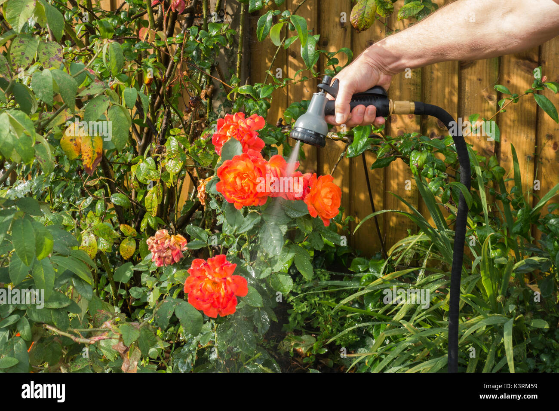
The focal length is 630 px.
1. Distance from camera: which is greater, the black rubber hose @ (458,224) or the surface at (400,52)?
The surface at (400,52)
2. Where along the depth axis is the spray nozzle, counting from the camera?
95.5 centimeters
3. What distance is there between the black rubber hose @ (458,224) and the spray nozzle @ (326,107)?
26.1 centimeters
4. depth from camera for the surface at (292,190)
90.4 centimeters
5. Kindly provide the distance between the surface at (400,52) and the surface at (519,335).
59.2 centimeters
